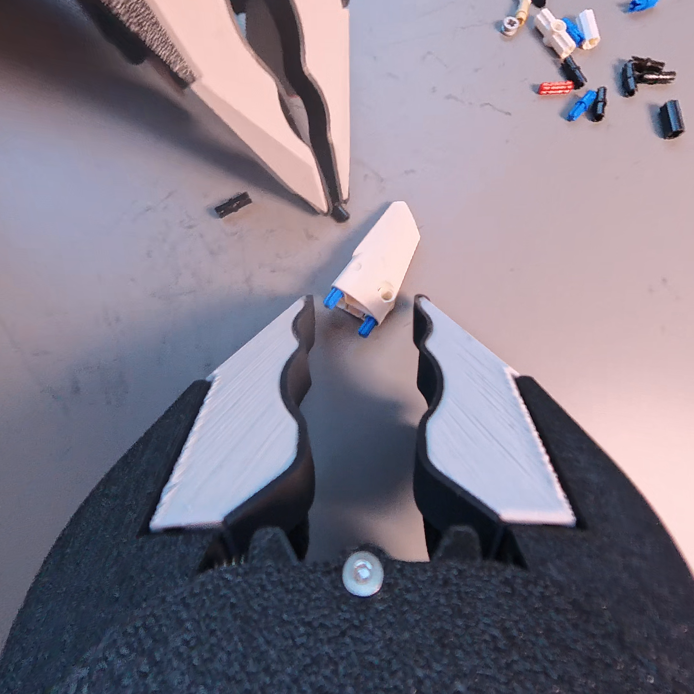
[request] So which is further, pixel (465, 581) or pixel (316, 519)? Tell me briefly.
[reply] Of pixel (465, 581) and pixel (316, 519), the camera is farther from pixel (316, 519).
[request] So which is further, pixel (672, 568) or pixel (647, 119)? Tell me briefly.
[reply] Of pixel (672, 568) and pixel (647, 119), the camera is farther from pixel (647, 119).
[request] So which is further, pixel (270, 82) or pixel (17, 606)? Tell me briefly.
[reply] Of pixel (270, 82) and pixel (17, 606), the camera is farther from pixel (17, 606).
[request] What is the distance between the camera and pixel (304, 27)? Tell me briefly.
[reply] Pixel (304, 27) lies at roughly 121 mm from the camera.
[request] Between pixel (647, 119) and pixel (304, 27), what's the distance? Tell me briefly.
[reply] The actual distance between pixel (647, 119) and pixel (304, 27) is close to 169 mm.
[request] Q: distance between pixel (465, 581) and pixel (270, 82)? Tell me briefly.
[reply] distance from pixel (465, 581) to pixel (270, 82) is roughly 147 mm
